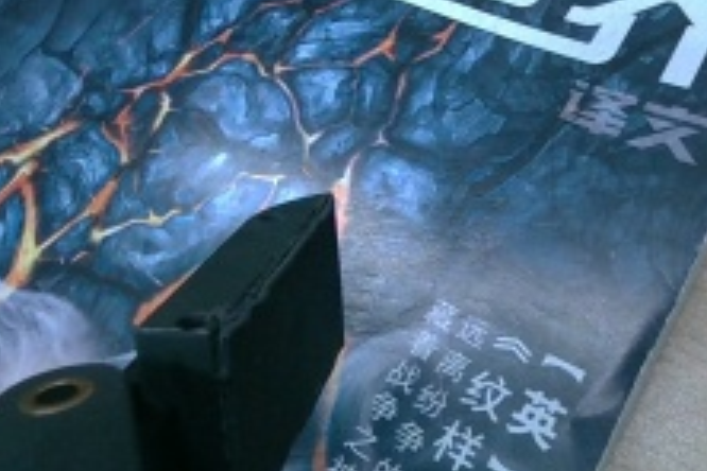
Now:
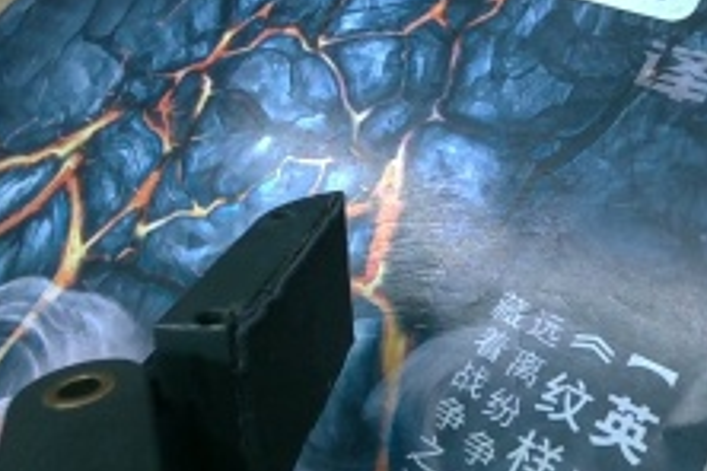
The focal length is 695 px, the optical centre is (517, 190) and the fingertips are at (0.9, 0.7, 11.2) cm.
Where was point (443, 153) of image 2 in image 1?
[386, 174]
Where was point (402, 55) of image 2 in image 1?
[353, 84]
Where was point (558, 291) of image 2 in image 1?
[485, 298]
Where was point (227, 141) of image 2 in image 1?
[184, 155]
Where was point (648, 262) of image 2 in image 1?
[563, 275]
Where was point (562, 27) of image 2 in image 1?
[497, 65]
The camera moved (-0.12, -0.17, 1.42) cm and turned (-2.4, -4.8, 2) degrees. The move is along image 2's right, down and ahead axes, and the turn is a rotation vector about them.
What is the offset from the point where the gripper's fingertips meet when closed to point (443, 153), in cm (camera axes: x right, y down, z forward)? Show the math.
Same point in image 1: (386, 174)
Lens distortion: small
Corrected for the turn = (386, 174) rotated by (2.4, 4.8, -2) degrees = (444, 149)
Disparity in y = 149 − 153 = -4 px, too small to triangulate
Depth ≈ 12.0 cm
Right of the camera = (x − centre x) × depth / focal length = (443 − 517) × 12.0 / 695 = -1.3 cm
Down from the camera = (y − centre y) × depth / focal length = (153 − 190) × 12.0 / 695 = -0.6 cm
Offset = (right, down, depth) − fingertips = (-1.3, -0.6, 12.0) − (0.9, 0.7, 11.2) = (-2.2, -1.3, 0.8) cm
If I closed now, would that point be between the fingertips? maybe
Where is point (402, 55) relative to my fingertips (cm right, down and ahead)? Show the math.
Same point in image 1: (353, 84)
Lens distortion: small
Corrected for the turn = (353, 84) rotated by (2.4, 4.8, -2) degrees = (408, 61)
Disparity in x = 408 − 402 = 6 px, too small to triangulate
Depth ≈ 13.2 cm
Right of the camera = (x − centre x) × depth / focal length = (402 − 517) × 13.2 / 695 = -2.2 cm
Down from the camera = (y − centre y) × depth / focal length = (55 − 190) × 13.2 / 695 = -2.6 cm
Offset = (right, down, depth) − fingertips = (-2.2, -2.6, 13.2) − (0.9, 0.7, 11.2) = (-3.1, -3.3, 2.0) cm
If I closed now, would that point be between the fingertips? no
